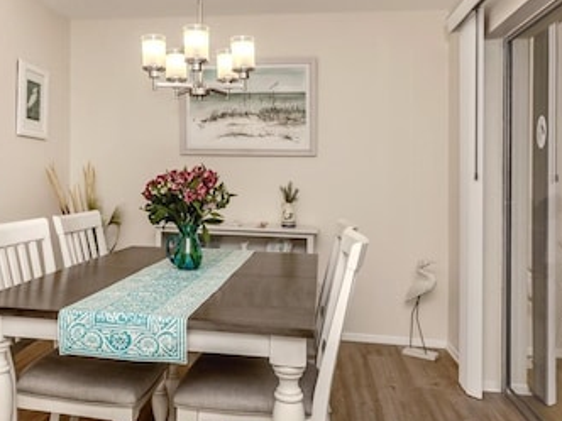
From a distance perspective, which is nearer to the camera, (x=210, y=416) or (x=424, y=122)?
(x=210, y=416)

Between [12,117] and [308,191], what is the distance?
7.02ft

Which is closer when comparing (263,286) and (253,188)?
(263,286)

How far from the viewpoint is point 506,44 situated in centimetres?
324

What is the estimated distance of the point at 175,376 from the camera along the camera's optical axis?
8.25 feet

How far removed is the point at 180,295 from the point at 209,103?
2.57 metres

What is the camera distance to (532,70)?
2.99m

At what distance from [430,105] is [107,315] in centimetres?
316

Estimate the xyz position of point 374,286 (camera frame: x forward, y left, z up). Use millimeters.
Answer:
(4157, -677, -569)

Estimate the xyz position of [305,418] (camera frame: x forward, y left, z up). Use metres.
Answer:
(1.72, -0.07, -0.65)

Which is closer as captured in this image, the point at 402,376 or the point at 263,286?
the point at 263,286

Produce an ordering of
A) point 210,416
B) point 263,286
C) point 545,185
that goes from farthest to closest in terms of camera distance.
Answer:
1. point 545,185
2. point 263,286
3. point 210,416

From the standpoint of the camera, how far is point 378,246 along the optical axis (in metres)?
4.16

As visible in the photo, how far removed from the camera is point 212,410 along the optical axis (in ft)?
5.69

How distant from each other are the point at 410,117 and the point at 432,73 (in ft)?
1.12

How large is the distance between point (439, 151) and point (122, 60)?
2498 mm

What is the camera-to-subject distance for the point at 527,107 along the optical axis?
3.05 m

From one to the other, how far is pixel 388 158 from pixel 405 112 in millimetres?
347

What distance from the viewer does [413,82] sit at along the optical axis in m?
4.12

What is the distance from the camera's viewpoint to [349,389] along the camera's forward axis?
10.4ft

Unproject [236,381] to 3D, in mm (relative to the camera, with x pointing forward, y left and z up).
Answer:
(1810, 154, -571)

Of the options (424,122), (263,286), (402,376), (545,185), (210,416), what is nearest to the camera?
(210,416)

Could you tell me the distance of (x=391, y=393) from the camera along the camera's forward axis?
10.3 feet
